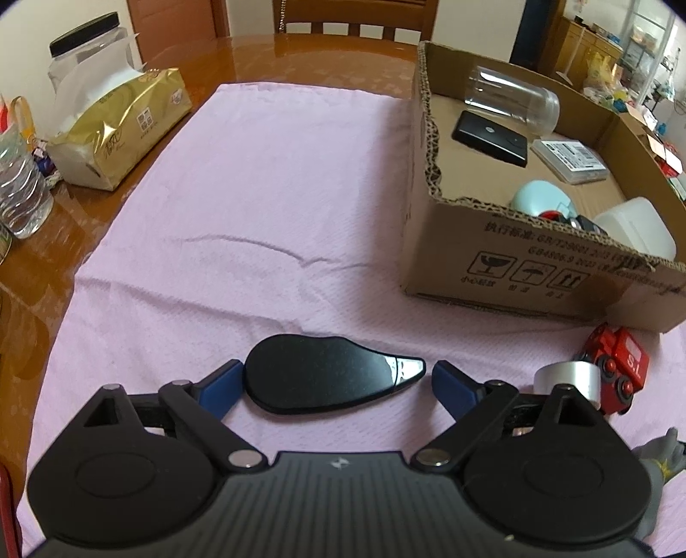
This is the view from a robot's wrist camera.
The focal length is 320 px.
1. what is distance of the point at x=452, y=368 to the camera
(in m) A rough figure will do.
0.13 m.
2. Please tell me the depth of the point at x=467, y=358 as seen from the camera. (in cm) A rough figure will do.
16 cm.
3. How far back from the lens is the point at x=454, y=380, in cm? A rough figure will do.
12 cm.
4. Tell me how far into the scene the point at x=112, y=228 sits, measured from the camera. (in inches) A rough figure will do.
8 in.
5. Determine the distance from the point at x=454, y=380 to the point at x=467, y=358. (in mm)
48 mm.
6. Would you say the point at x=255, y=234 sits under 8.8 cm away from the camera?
No.
